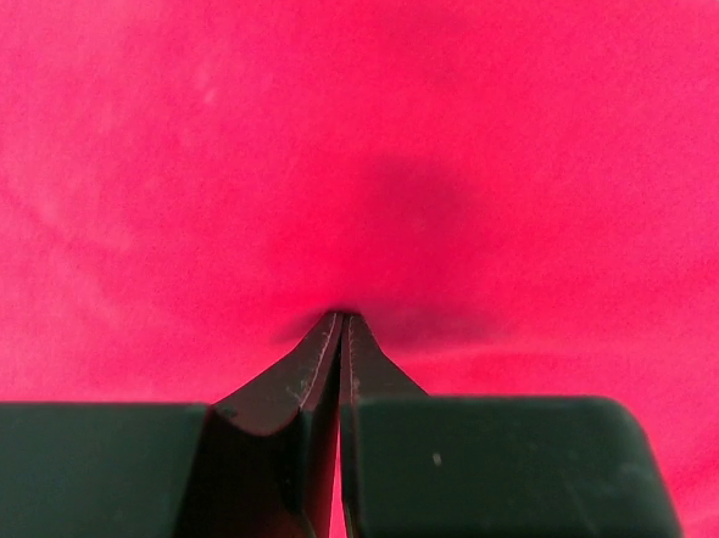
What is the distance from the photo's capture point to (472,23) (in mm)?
118

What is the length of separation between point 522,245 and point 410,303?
3.8cm

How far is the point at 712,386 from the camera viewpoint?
0.531 ft

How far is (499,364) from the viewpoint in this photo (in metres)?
0.16

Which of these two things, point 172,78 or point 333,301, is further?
point 333,301

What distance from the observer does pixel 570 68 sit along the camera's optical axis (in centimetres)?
12.4

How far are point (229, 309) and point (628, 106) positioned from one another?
127 mm

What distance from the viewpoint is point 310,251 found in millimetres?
139

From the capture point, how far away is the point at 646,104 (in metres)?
0.13

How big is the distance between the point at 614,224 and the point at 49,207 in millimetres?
162

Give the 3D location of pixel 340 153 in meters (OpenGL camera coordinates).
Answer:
(-0.005, 0.031, -0.129)

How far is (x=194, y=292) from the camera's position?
142mm

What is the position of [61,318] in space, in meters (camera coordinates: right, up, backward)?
(-0.091, -0.015, -0.144)

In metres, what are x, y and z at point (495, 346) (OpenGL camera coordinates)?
(0.045, -0.025, -0.157)

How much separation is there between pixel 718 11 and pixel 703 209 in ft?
0.17

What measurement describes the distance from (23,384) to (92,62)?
0.10 meters

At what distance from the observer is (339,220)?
13.7cm

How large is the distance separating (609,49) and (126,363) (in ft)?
0.55

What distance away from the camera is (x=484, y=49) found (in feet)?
0.40

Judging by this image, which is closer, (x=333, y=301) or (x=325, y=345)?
(x=325, y=345)
